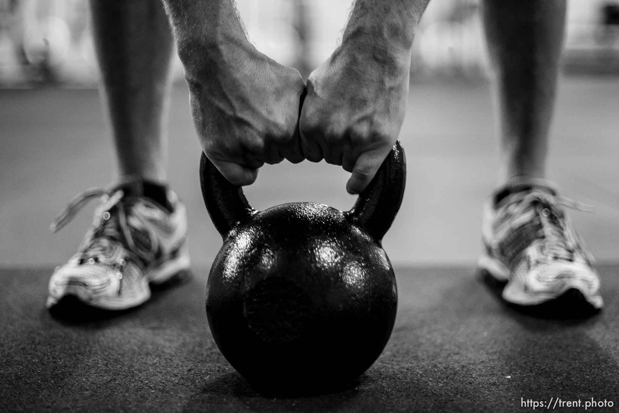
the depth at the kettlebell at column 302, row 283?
34.9 inches
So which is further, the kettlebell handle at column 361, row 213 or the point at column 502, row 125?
The point at column 502, row 125
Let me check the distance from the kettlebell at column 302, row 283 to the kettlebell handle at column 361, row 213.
4.3 inches
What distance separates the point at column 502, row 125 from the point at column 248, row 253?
23.4 inches
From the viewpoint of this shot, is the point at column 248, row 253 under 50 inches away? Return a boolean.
True
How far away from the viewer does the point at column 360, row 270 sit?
35.7 inches
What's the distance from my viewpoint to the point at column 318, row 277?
35.0 inches
